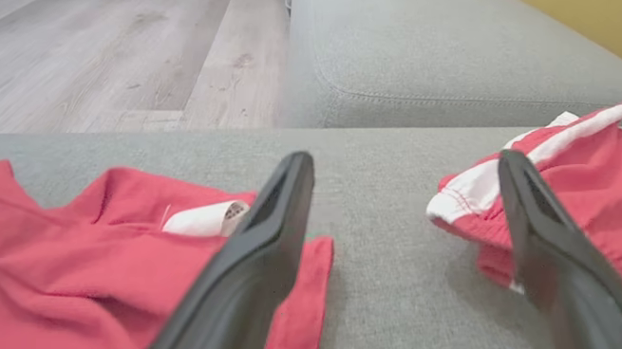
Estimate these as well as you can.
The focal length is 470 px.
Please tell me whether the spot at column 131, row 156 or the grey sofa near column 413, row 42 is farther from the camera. The grey sofa near column 413, row 42 is the farther one.
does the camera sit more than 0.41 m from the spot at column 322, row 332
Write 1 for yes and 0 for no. 0
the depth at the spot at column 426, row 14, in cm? The depth is 73.1 cm.
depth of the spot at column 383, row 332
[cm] Depth: 20.2 cm.
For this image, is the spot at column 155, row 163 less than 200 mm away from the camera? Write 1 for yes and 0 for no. 0
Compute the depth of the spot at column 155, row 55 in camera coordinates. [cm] Maybe 151.3 cm.
